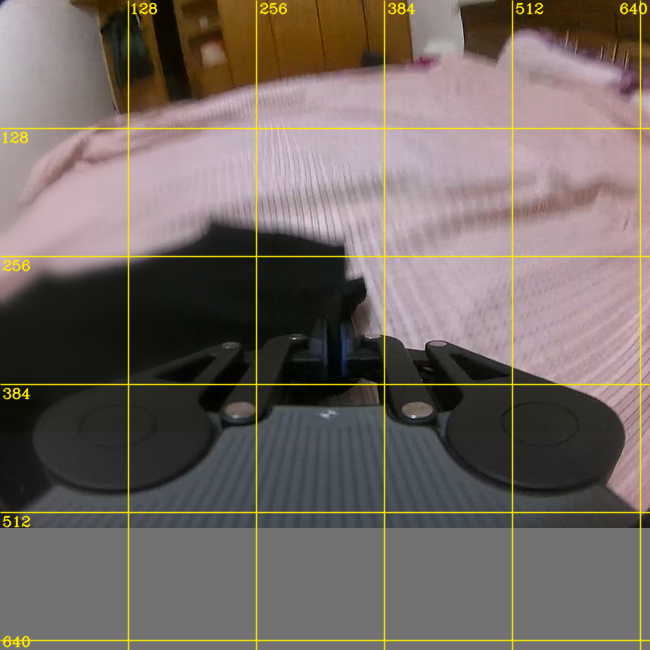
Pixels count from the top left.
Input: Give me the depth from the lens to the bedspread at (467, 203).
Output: 9.7 inches
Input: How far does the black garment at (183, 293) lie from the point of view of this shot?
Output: 7.5 inches
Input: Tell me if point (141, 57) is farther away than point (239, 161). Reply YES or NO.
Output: YES
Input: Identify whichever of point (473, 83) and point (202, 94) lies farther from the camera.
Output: Point (202, 94)
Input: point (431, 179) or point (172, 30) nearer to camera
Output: Point (431, 179)
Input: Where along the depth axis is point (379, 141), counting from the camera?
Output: 15.4 inches
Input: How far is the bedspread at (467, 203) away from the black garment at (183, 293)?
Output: 9.5 inches
